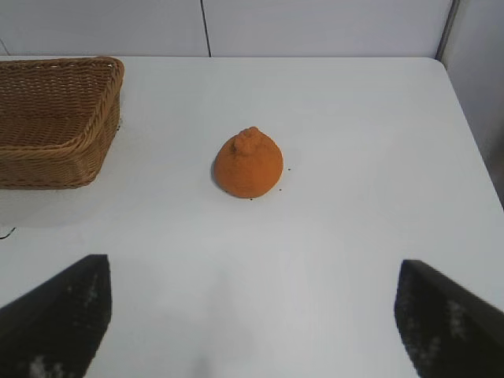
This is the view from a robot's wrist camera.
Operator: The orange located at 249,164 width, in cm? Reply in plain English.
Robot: Probably around 8.3 cm.
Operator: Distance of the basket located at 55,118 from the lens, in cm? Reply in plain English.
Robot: Depth: 58.2 cm.
